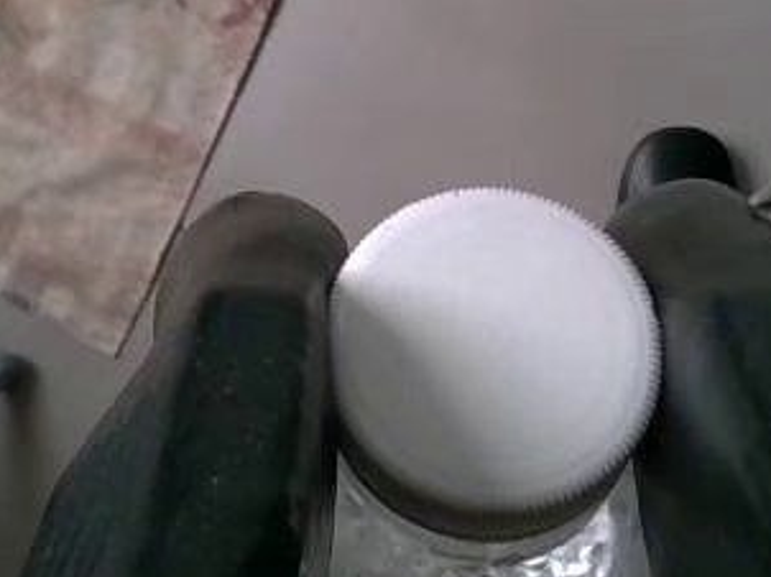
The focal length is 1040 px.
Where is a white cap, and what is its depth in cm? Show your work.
Pixel: (494, 325)
Opposite edges: (495, 190), (495, 537)
Apparent size = 537 − 190 = 347 px
True size ≈ 2.7 cm
Depth = focal length × true size / apparent size = 1040 × 2.7 / 347 = 8.1 cm
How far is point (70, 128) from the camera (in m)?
0.700
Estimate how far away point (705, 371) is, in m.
0.071
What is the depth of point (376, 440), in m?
0.076
